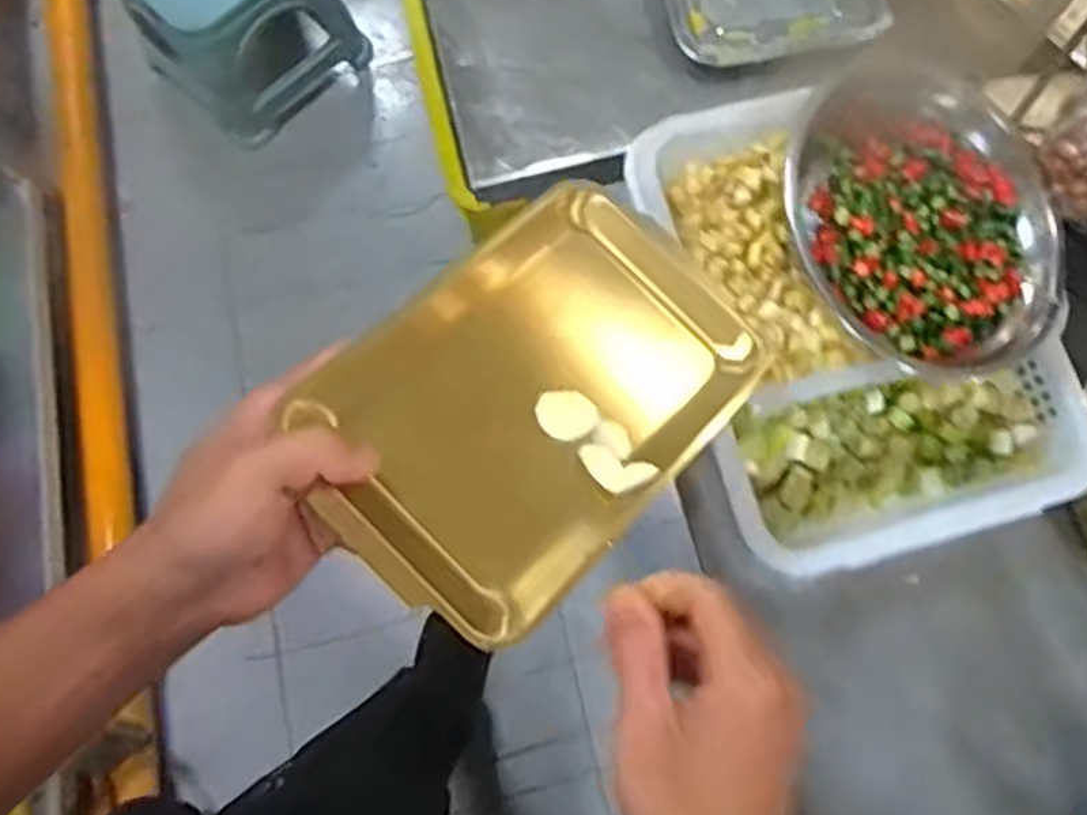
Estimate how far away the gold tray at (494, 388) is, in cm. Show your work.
Opposite edges: (352, 554), (669, 237)
Physical size ~ 20.9 cm
Apparent size = sqrt((669 - 352)**2 + (554 - 237)**2) = 448 px
Focal length ~ 940 px
Depth = focal length * physical size / apparent size = 940 * 20.9 / 448 = 43.9 cm
